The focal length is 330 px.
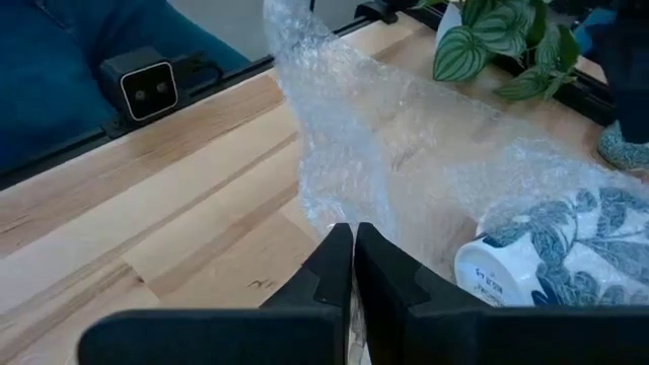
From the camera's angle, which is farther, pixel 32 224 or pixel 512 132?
pixel 512 132

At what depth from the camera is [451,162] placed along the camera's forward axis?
32.4cm

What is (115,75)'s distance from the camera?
0.801 feet

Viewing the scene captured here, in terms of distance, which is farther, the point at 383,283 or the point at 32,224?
the point at 32,224

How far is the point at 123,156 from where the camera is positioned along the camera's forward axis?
0.866ft

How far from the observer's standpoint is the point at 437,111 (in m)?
0.382

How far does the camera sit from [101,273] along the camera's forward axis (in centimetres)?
20.7

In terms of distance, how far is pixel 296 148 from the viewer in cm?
30.8

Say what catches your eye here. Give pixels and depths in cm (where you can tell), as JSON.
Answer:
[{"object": "bubble wrap", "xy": [340, 219]}, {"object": "blue-patterned mug", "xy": [549, 252], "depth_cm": 18.3}]

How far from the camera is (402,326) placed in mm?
61

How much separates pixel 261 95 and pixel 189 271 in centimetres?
19.7

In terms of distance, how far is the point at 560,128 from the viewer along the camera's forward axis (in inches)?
16.41

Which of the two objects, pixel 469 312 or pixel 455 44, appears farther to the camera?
pixel 455 44

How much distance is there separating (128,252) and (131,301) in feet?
0.111

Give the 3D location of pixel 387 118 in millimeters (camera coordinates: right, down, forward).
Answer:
(70, -71, 354)

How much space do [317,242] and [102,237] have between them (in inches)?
5.85

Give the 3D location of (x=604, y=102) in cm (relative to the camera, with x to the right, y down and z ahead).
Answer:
(36.6, -10.5, 42.3)

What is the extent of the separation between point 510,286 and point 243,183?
20.0cm
